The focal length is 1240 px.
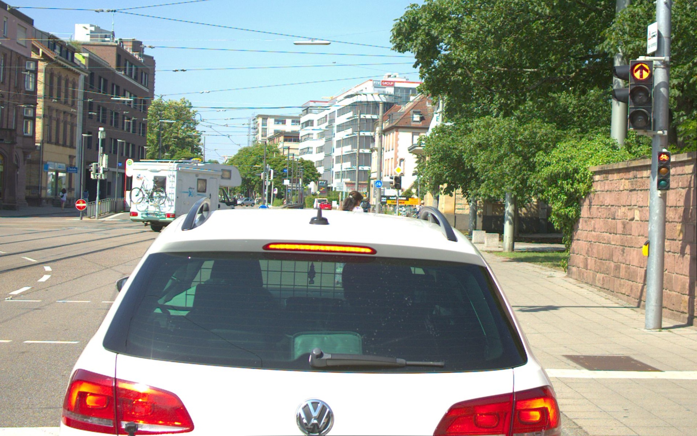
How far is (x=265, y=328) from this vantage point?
368cm

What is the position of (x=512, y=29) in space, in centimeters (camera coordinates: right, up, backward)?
(341, 374, -2548)

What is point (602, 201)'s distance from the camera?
2124 cm

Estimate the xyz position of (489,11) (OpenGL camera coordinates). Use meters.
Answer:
(3.05, 4.29, -26.52)

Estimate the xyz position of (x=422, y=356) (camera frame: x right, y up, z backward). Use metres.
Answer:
(0.23, -0.42, -3.69)

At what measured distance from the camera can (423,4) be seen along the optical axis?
28121 millimetres

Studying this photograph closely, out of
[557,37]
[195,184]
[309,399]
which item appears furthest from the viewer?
[195,184]

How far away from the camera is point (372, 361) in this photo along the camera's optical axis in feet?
12.4

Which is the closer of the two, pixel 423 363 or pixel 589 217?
pixel 423 363

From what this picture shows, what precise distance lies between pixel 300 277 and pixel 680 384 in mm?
7024

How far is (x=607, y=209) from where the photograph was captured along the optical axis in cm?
2088

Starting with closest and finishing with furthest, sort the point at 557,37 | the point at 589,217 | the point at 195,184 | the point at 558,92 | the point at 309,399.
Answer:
the point at 309,399, the point at 589,217, the point at 557,37, the point at 558,92, the point at 195,184

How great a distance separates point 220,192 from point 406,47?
85.1ft

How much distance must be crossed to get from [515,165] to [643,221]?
20336 mm

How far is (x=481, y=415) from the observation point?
369 centimetres

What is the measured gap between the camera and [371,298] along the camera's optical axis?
379 centimetres

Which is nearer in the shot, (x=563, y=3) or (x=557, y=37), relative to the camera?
(x=563, y=3)

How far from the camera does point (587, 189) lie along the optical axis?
2187 centimetres

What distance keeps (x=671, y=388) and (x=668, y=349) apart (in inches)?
117

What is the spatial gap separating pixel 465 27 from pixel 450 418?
22.6m

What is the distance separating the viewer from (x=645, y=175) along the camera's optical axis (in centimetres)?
1841

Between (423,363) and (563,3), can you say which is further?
(563,3)

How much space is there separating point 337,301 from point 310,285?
0.19 m
